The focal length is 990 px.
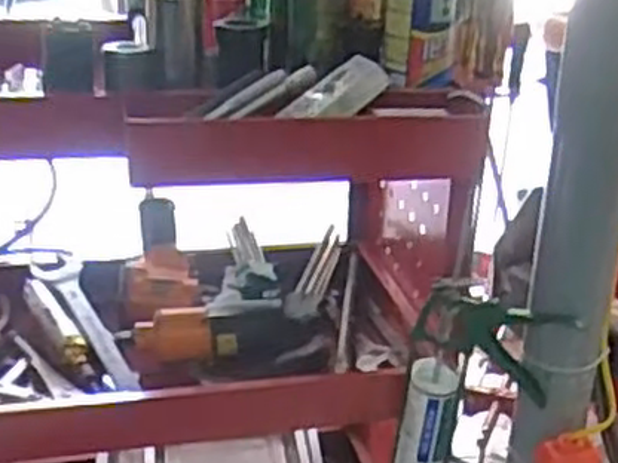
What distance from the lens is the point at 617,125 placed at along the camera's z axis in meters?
0.84

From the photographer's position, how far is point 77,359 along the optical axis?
41.65 inches

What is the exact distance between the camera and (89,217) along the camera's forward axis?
1792mm

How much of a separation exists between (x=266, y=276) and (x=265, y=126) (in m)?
0.34

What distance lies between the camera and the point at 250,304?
1090mm

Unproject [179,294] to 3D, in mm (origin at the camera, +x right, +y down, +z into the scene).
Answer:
(-149, 73, 1156)

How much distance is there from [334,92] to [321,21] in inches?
3.06

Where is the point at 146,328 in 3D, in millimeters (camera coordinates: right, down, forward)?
(-172, 104, 1068)

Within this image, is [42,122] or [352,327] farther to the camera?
[352,327]

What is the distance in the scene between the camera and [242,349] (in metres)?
1.07

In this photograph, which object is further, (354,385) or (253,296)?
(354,385)

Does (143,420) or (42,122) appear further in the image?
(143,420)

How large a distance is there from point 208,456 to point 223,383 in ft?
0.97

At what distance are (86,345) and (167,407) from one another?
0.28 m

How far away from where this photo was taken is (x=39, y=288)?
113.3 cm

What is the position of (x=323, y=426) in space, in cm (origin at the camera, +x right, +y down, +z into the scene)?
(1.9, 26.1, 132.1)

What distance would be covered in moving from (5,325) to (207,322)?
0.23 meters

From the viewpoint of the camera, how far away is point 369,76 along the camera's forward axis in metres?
0.83

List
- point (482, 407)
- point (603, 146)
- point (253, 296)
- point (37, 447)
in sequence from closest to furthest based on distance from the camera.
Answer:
point (603, 146) < point (253, 296) < point (37, 447) < point (482, 407)

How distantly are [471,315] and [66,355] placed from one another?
0.43 metres

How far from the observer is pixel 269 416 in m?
1.32

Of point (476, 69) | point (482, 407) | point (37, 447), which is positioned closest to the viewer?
point (476, 69)

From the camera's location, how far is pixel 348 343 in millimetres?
1106
